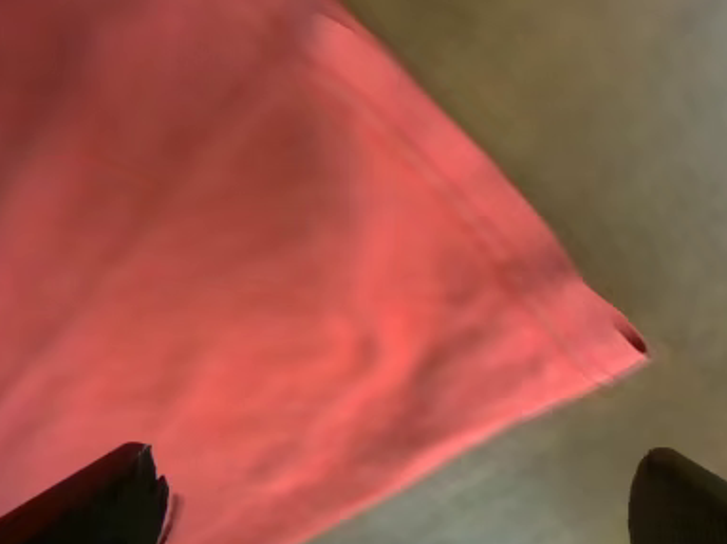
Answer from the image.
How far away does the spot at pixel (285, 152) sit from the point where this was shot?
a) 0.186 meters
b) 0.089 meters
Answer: a
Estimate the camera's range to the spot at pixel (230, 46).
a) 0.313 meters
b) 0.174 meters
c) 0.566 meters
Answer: b
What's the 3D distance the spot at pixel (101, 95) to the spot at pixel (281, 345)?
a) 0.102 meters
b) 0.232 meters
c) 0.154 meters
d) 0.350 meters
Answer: a
